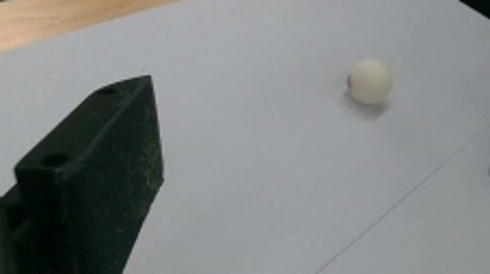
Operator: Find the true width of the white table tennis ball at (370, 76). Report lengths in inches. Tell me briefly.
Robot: Close to 1.4 in.
